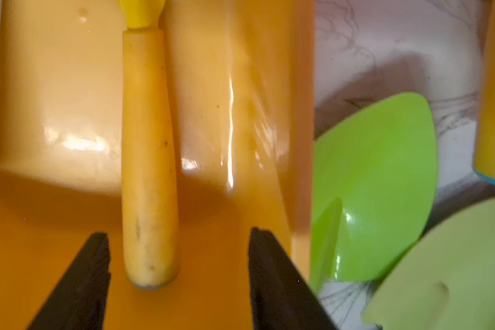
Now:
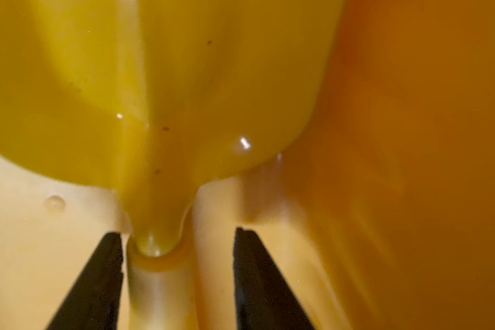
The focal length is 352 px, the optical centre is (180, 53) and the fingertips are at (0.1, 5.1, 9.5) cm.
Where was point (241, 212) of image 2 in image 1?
[202, 27]
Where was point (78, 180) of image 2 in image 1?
out of view
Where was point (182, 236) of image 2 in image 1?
[158, 21]
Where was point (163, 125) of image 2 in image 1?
out of view
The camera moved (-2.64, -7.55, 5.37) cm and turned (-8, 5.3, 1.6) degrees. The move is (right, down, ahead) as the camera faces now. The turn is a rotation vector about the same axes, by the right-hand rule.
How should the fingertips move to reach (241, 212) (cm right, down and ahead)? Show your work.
Same point in image 1: (202, 27)
Lens distortion: small
Without the rotation = (202, 27) rotated by (8, -5.3, -1.6) degrees = (168, -23)
Parallax in y = -23 - 212 = -235 px
Pixels from centre = -23 - 53 = -76 px
Depth = (focal length * move down - pixels from centre * move ahead) / parallax = (352 * (-7.55) - (-76) * 5.37) / (-235) = (-2657.6 - (-408.12)) / (-235) = -2249.48 / (-235) = 9.6 cm
Right of the camera ≈ 1.7 cm
Down from the camera ≈ 4.0 cm
Offset = (right, down, depth) - fingertips = (1.7, 4.0, 9.6) - (0.1, 5.1, 9.5) = (1.6, -1.1, 0.1) cm
Is that point where the fingertips would close? maybe
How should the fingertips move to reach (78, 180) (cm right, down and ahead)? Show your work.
Same point in image 1: out of view, so can't triangulate
Depth by eye ≈ 7.9 cm
Right of the camera ≈ -2.3 cm
Down from the camera ≈ 2.7 cm
Offset = (right, down, depth) - fingertips = (-2.3, 2.7, 7.9) - (0.1, 5.1, 9.5) = (-2.4, -2.4, -1.6) cm
Is that point where the fingertips would close? no
